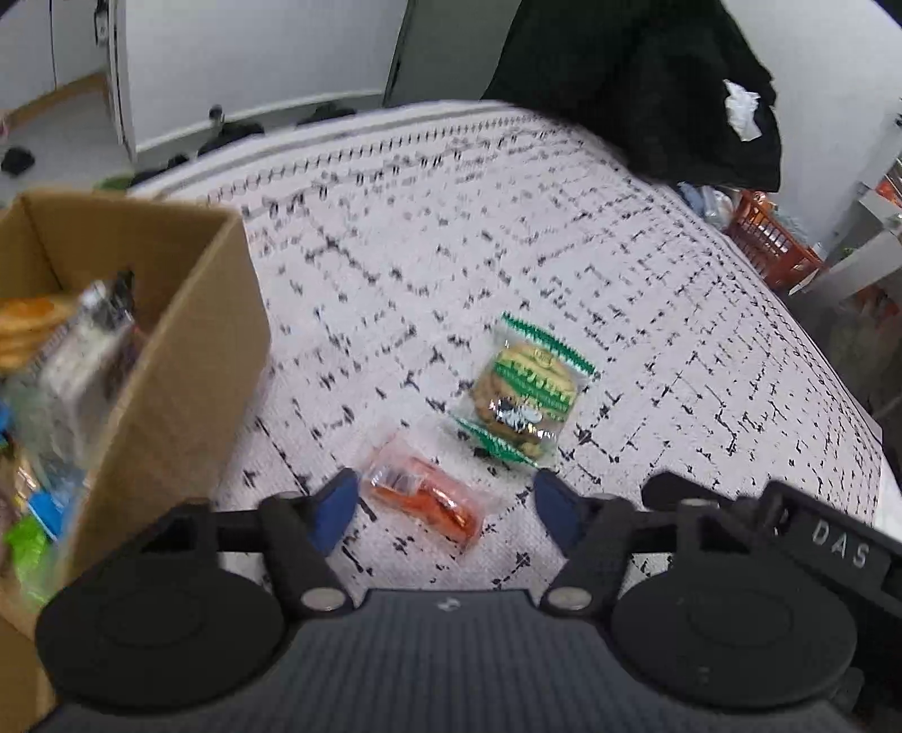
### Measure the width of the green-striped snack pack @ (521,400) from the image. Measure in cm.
It measures about 4.9 cm.

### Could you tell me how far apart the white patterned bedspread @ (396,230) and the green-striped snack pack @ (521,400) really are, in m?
Just about 0.151 m.

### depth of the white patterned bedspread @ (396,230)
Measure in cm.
Close to 27.5 cm.

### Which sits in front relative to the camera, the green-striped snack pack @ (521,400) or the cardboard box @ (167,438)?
Going with the cardboard box.

